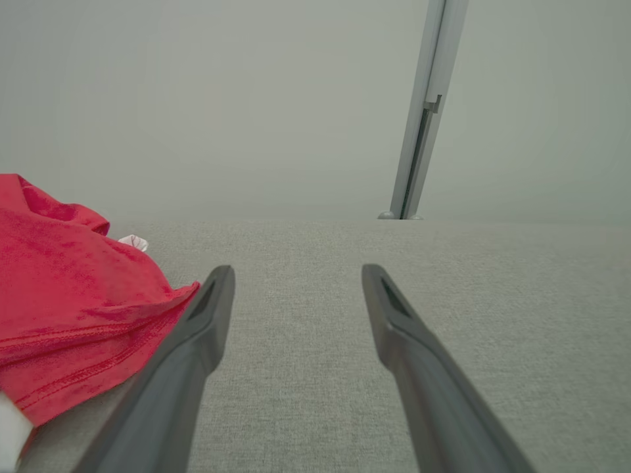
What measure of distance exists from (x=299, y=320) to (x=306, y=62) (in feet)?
1.809

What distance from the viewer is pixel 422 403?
64 millimetres

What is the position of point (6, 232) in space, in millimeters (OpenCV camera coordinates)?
(-201, -3, 197)

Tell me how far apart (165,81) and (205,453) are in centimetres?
67.4

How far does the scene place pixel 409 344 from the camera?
0.074 m

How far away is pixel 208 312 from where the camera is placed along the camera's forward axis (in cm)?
8.3

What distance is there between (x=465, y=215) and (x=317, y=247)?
1.806 ft

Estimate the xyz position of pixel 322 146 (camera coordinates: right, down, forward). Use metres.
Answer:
(0.014, -0.195, 0.713)

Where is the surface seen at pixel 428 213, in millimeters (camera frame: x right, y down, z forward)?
(273, -54, 788)

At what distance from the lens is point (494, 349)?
0.793 ft

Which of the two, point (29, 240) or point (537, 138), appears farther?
point (537, 138)

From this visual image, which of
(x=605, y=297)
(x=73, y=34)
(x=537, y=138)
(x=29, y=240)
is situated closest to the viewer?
(x=29, y=240)

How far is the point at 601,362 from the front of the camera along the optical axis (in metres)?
0.235

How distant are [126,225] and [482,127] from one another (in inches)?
27.38

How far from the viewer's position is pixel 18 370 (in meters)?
0.149

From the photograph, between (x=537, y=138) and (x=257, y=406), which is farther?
(x=537, y=138)

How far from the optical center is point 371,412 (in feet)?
0.639

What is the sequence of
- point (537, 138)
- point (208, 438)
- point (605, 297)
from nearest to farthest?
1. point (208, 438)
2. point (605, 297)
3. point (537, 138)

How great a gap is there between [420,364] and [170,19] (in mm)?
730

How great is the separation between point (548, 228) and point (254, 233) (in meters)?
0.423

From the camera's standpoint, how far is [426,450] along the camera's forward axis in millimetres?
60

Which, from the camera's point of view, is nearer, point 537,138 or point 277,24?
point 277,24

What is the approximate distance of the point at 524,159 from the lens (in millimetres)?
725
